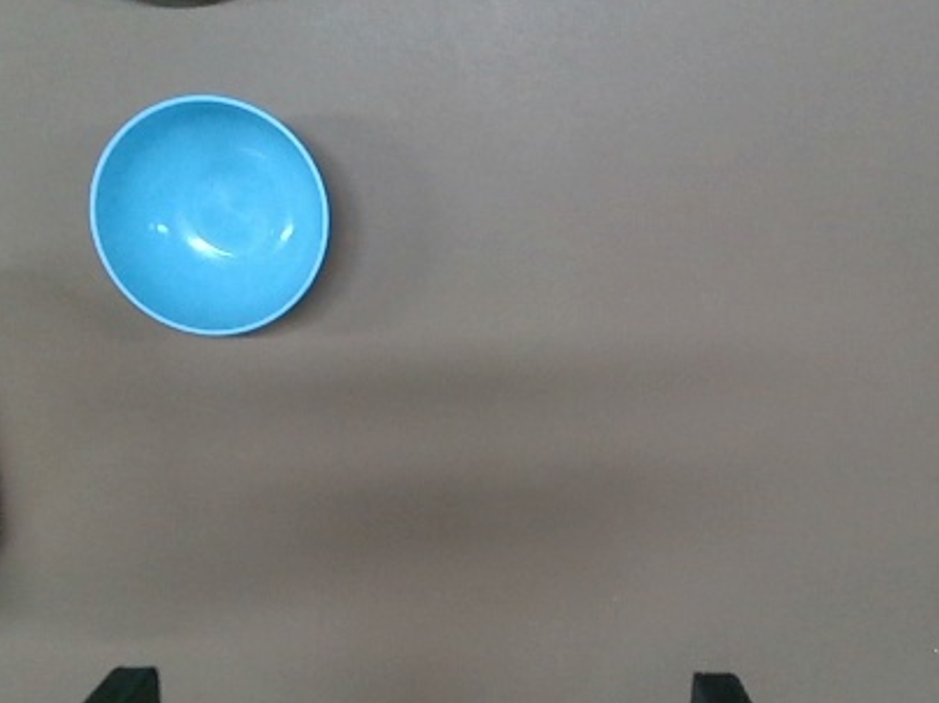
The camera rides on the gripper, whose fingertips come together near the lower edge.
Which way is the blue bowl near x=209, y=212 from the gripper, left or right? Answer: left
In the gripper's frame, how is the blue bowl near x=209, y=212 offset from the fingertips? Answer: 16.0 cm left; 11.3 cm up; 39.5 cm forward
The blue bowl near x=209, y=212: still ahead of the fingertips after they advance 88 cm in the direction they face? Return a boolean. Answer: false
